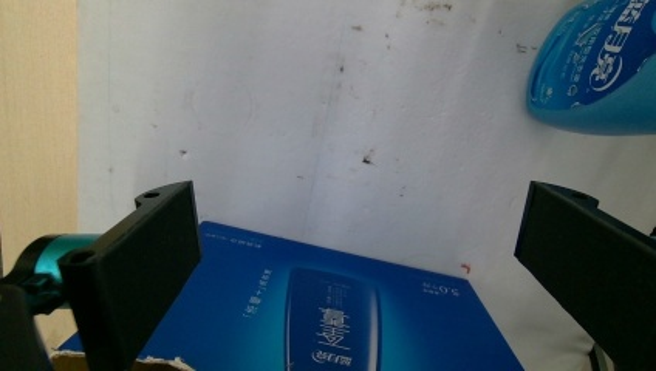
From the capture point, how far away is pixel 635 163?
0.895 feet

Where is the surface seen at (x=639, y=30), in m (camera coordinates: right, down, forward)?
(0.159, -0.079, 0.171)

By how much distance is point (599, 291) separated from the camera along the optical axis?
74 millimetres

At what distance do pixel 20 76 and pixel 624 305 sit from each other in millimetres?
410

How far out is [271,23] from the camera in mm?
255

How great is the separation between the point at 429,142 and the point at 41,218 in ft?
1.206

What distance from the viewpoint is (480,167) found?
27.8 centimetres

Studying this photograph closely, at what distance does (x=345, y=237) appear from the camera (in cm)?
29.8

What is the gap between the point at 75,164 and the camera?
303 mm

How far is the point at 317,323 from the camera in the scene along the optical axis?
0.200 meters

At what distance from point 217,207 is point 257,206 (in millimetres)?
36

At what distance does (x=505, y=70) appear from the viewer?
258mm

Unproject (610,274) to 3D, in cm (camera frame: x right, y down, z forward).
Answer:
(6.0, 1.9, 7.1)

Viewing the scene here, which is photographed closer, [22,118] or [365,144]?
[365,144]

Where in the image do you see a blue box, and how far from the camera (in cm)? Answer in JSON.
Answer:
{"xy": [325, 317], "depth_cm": 20.7}

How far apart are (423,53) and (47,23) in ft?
1.007

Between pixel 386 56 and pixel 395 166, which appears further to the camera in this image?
pixel 395 166

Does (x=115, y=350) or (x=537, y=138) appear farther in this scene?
(x=537, y=138)
